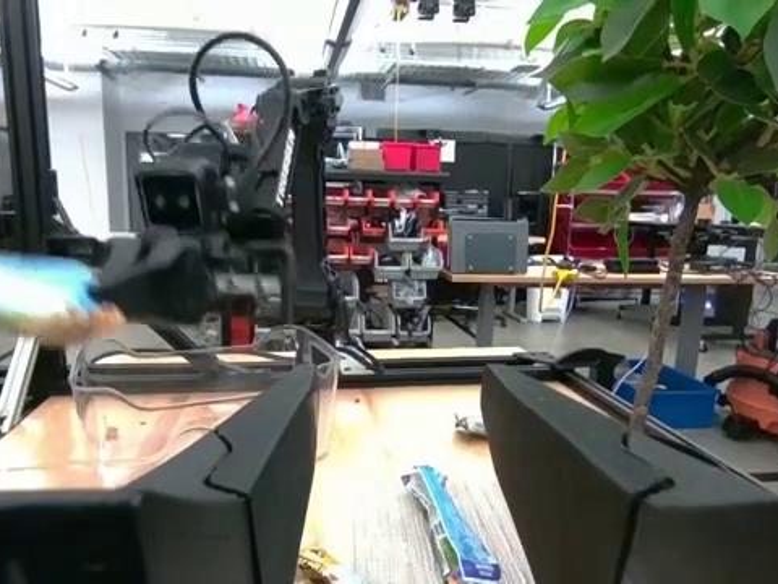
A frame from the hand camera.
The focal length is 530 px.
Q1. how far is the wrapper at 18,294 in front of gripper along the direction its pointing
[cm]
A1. 15.3 centimeters

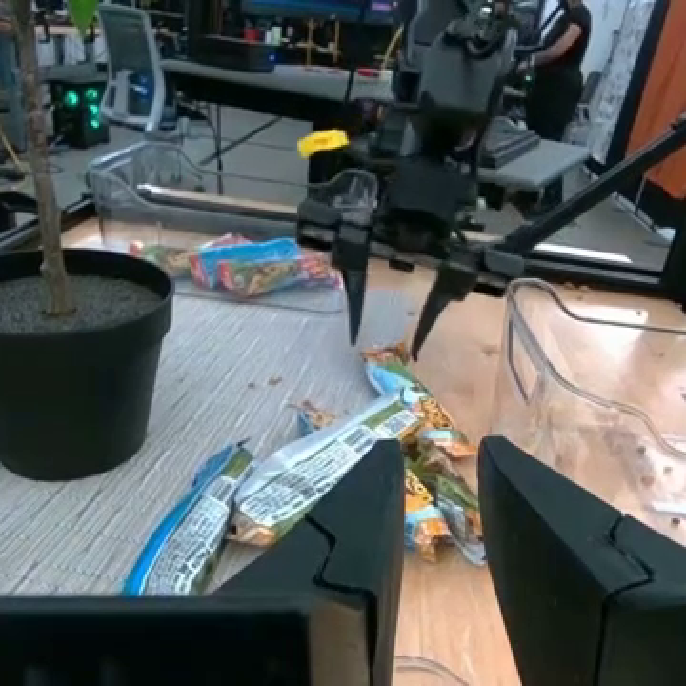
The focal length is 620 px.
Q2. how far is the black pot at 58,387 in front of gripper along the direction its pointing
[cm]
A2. 17.7 centimeters

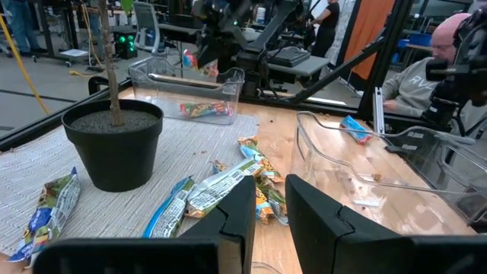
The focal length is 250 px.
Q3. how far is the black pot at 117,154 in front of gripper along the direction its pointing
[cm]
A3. 17.7 centimeters

